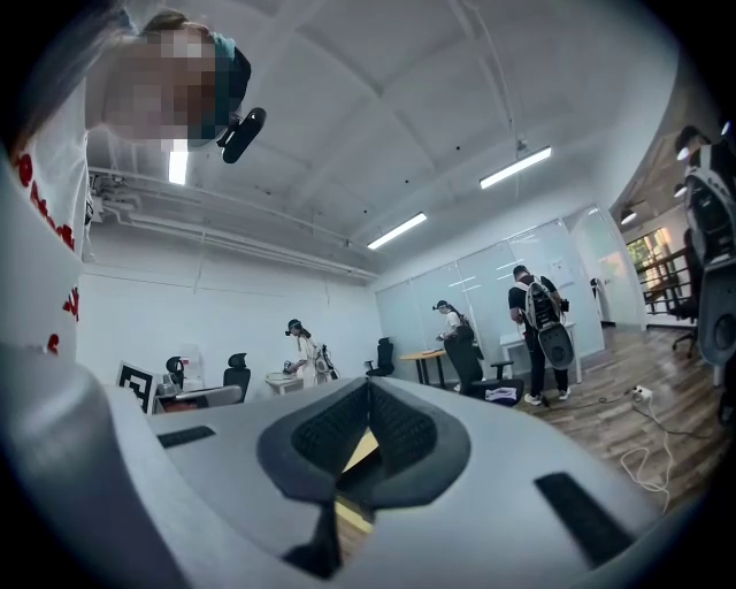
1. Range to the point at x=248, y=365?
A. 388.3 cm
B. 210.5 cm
B.
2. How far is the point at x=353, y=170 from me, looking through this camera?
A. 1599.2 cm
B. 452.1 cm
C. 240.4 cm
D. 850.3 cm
C.
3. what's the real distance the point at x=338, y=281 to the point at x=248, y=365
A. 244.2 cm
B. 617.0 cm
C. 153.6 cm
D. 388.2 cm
A.
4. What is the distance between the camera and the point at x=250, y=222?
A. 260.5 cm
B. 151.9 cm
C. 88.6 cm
A.
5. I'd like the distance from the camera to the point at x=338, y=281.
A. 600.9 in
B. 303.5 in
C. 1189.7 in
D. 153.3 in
D.
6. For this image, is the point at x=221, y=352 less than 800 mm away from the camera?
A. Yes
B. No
B.
